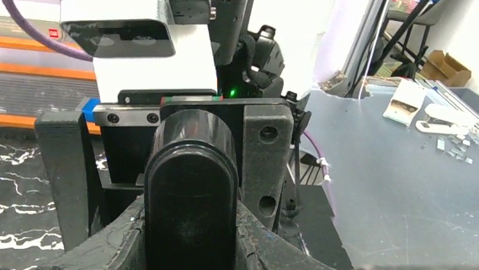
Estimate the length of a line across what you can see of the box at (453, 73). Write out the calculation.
Actual size: about 29.5 cm
Edge pixels: (427, 61), (468, 80)
Size in pixels = sqrt((468 - 427)^2 + (80 - 61)^2) = 45 px
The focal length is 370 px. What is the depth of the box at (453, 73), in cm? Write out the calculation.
Distance from the camera = focal length * actual size / size in pixels = 370 * 29.5 / 45 = 242.6 cm
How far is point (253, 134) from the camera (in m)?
0.158
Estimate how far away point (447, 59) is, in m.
2.555
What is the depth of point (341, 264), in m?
0.462
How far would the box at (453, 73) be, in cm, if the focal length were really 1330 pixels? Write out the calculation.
Distance from the camera = focal length * actual size / size in pixels = 1330 * 29.5 / 45 = 871.9 cm
